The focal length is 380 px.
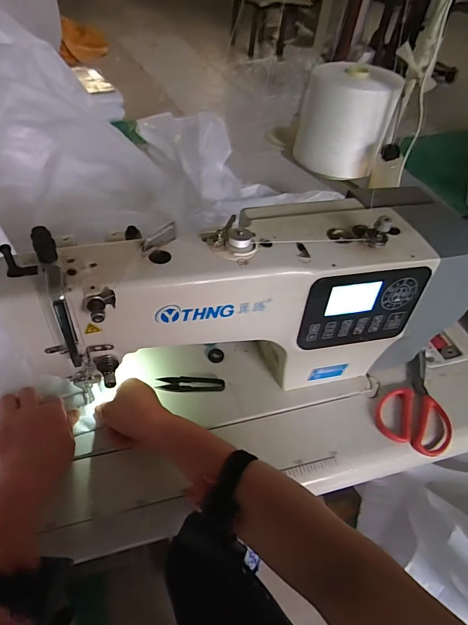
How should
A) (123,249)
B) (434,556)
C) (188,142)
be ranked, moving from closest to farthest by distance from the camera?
1. (123,249)
2. (434,556)
3. (188,142)

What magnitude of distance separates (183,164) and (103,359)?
1.437m

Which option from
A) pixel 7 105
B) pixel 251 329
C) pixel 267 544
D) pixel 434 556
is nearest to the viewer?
pixel 267 544

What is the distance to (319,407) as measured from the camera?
1.737 ft

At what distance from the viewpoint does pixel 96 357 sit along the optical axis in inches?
15.82

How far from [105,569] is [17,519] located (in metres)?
0.777

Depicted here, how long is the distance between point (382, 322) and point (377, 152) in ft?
1.376

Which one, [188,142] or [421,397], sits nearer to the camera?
[421,397]

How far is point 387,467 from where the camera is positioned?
19.89 inches

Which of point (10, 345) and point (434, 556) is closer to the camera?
point (10, 345)

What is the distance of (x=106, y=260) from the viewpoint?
14.66 inches

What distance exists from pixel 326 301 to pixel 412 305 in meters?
0.125

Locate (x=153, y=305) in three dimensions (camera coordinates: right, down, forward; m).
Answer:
(-0.080, -0.005, 0.376)

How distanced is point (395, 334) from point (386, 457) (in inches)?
6.63

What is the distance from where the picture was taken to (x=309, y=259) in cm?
41.4

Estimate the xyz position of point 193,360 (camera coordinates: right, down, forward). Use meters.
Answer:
(-0.064, 0.078, 0.585)

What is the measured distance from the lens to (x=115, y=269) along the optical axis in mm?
366

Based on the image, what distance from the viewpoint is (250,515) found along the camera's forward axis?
329mm

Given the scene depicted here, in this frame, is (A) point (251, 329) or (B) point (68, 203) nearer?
(A) point (251, 329)

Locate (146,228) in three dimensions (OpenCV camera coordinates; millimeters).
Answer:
(-230, -211, 1009)

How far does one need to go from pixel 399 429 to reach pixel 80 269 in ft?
1.532

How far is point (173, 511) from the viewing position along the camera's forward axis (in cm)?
42.1

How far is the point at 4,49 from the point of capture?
3.111 ft
